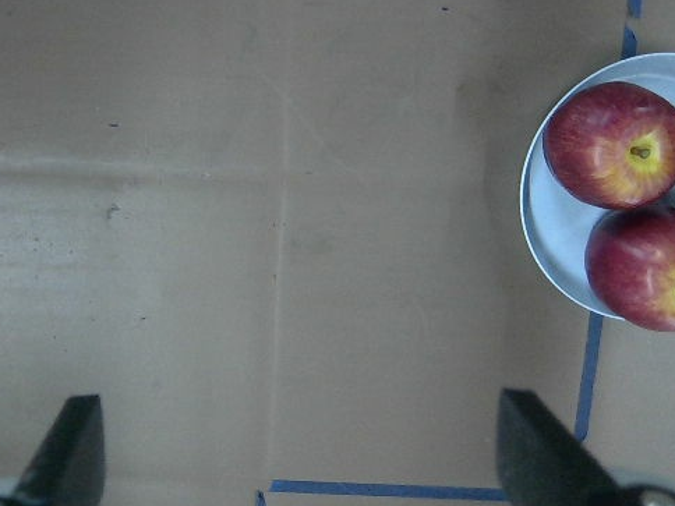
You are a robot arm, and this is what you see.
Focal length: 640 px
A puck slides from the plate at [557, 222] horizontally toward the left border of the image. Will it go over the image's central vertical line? yes
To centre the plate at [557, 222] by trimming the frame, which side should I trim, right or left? left
